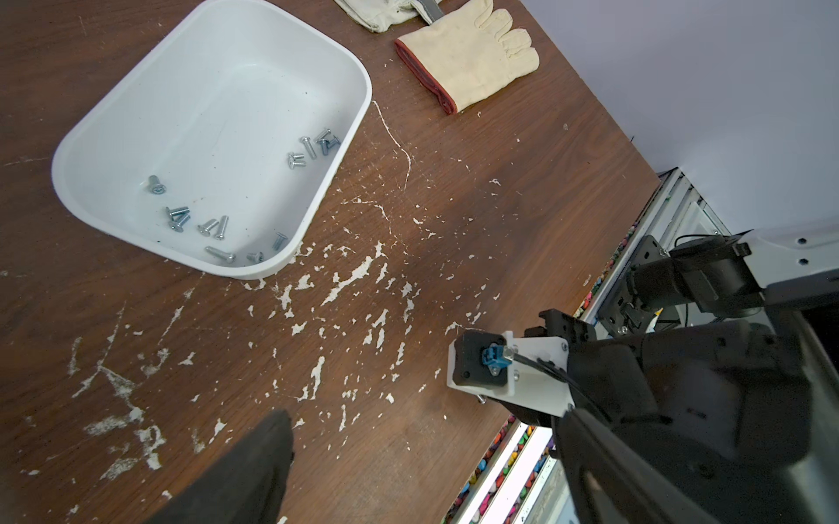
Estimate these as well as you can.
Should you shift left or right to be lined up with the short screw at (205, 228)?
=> left
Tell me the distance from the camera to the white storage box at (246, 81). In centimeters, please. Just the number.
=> 32.0
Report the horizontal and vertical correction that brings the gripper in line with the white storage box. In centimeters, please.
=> left 19.3, up 10.5
